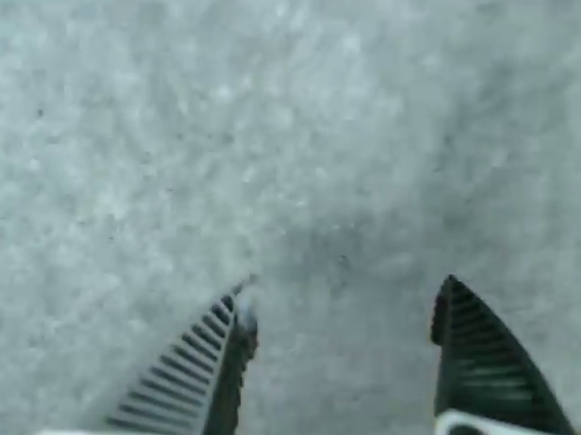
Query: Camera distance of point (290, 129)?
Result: 16.0 cm
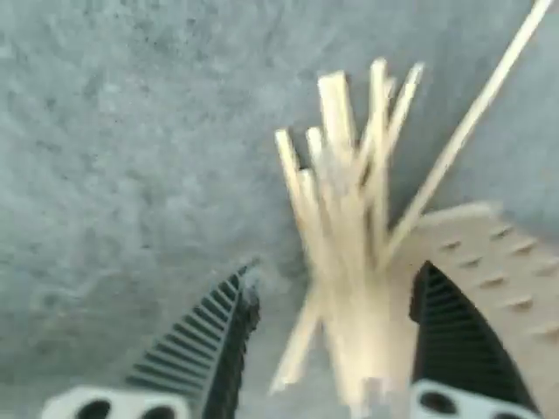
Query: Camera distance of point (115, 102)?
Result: 17.0 cm
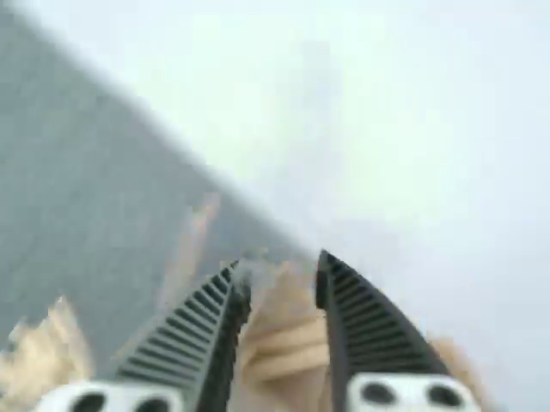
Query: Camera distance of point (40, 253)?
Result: 29.7 cm
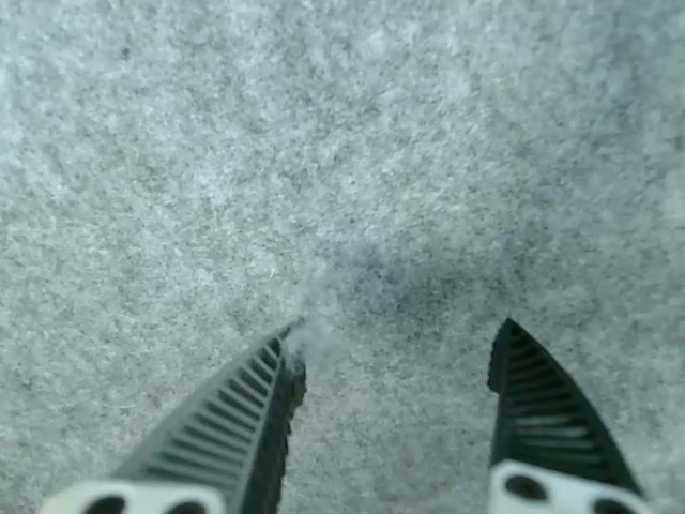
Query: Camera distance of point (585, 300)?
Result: 14.7 cm
